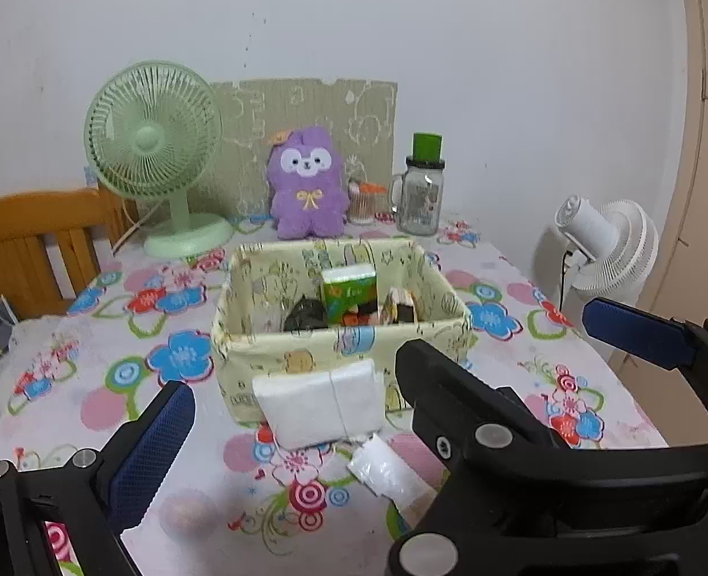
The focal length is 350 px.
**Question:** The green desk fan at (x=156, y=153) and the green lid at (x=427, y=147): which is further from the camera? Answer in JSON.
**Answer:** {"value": "green lid"}

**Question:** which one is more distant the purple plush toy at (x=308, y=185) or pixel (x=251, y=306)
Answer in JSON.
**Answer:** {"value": "purple plush toy at (x=308, y=185)"}

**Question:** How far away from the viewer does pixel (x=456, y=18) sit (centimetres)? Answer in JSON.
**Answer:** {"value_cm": 56.4}

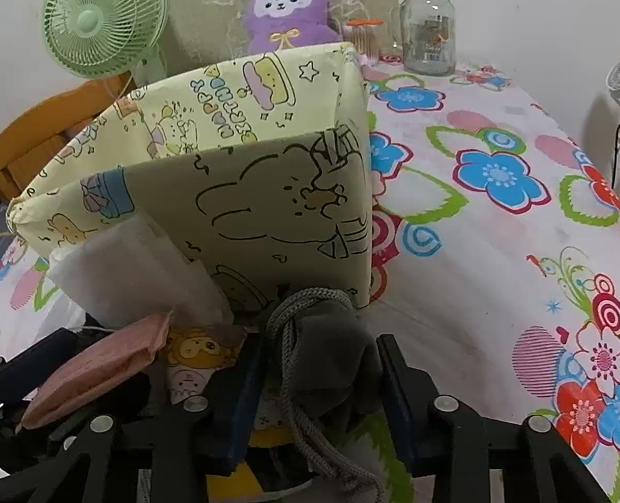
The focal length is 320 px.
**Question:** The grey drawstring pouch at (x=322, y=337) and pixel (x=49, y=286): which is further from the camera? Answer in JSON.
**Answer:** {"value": "pixel (x=49, y=286)"}

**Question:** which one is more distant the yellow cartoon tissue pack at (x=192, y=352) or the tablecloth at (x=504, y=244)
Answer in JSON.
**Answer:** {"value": "tablecloth"}

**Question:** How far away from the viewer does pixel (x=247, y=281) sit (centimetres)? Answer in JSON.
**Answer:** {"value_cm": 14.2}

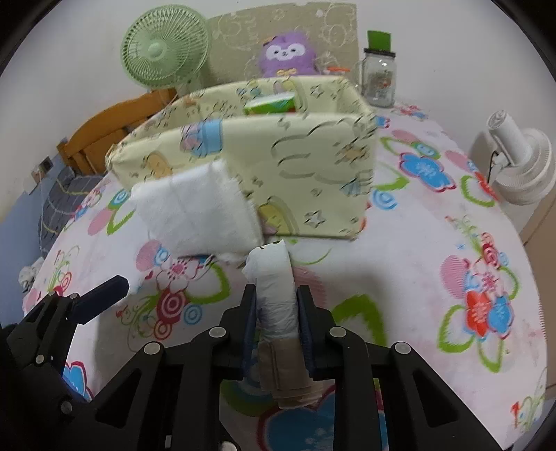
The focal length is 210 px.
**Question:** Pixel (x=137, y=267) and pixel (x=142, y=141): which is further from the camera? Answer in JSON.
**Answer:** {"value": "pixel (x=137, y=267)"}

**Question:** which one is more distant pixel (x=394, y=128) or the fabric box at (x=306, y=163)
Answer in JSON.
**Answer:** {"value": "pixel (x=394, y=128)"}

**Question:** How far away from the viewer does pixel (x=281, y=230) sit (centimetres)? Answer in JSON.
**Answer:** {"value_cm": 16.4}

